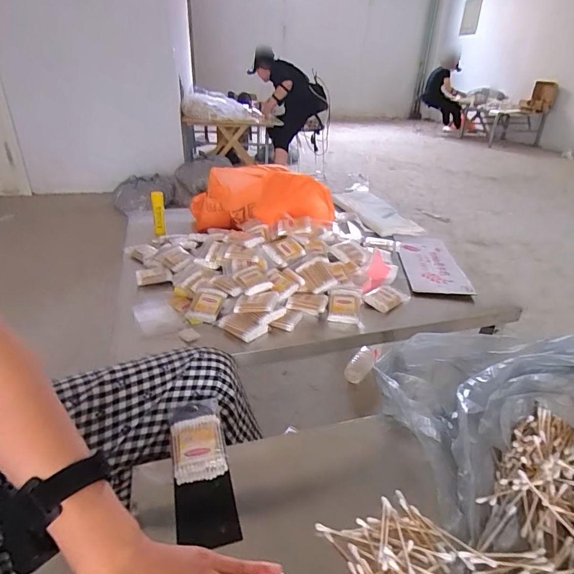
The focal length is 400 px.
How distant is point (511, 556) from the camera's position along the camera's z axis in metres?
0.362

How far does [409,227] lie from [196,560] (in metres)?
1.058

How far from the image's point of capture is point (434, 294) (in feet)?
2.778

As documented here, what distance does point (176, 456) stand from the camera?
44.9 cm

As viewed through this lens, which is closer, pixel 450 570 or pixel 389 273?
pixel 450 570

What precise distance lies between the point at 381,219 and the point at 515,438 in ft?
2.985

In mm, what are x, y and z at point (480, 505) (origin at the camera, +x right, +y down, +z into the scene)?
(200, 225, 408)

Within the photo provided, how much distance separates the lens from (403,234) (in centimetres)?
116.6

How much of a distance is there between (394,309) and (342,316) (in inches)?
4.75

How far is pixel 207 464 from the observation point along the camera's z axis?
1.448 ft

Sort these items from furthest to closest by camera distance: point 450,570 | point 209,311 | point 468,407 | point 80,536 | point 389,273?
point 389,273 → point 209,311 → point 468,407 → point 450,570 → point 80,536

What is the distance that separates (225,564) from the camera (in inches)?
13.34

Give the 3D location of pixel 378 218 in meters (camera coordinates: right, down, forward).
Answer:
(0.296, -0.222, 1.286)

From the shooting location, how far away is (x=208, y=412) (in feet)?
1.670

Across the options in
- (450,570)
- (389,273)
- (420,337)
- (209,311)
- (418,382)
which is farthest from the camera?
(389,273)

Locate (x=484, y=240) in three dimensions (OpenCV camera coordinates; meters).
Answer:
(1.238, -0.295, 2.483)

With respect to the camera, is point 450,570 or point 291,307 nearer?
point 450,570

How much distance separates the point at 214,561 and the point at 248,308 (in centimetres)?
41.4

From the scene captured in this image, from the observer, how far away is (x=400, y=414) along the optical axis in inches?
19.44

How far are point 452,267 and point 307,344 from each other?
1.560ft

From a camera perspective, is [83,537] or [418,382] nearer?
[83,537]

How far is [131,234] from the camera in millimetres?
1290

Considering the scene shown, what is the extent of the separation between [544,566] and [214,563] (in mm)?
294
